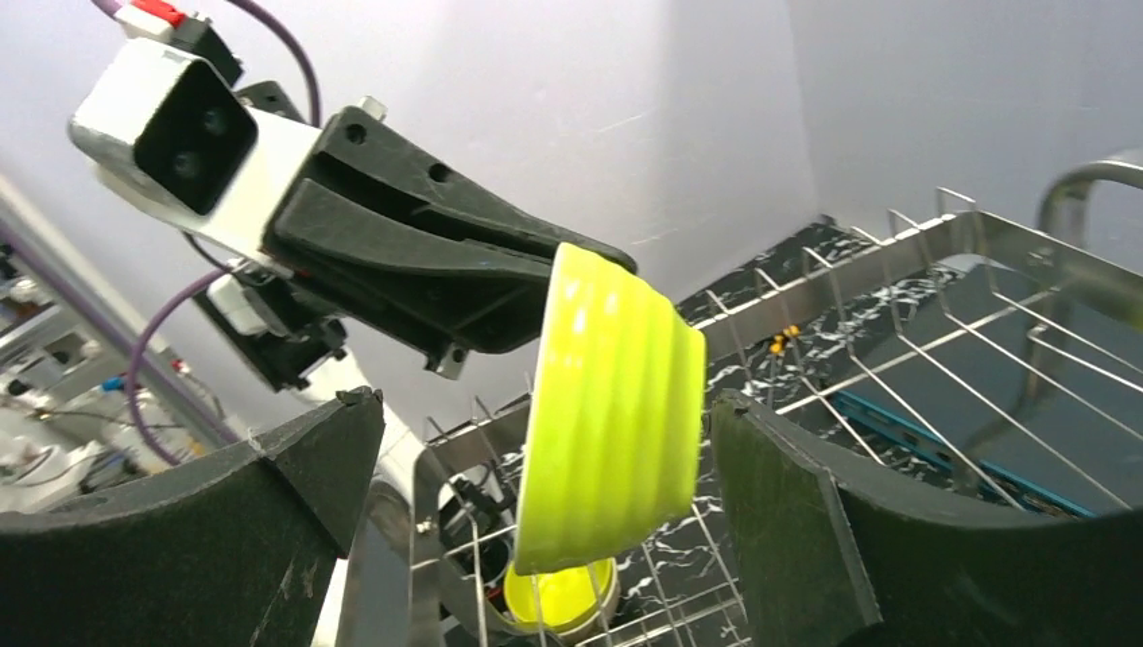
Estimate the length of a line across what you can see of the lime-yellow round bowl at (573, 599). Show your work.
Real size: about 11.6 cm
Opposite edges: (507, 604), (618, 596)
Size in the image = sqrt((618 - 507)^2 + (604 - 596)^2) = 111 px
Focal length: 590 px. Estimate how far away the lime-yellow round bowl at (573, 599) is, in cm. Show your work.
Depth = focal length * real size / size in the image = 590 * 11.6 / 111 = 61.7 cm
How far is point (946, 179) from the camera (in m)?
0.807
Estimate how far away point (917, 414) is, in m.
0.613
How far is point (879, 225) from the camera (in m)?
0.960
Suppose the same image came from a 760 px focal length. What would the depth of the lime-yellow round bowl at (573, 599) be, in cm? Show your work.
Depth = focal length * real size / size in the image = 760 * 11.6 / 111 = 79.4 cm
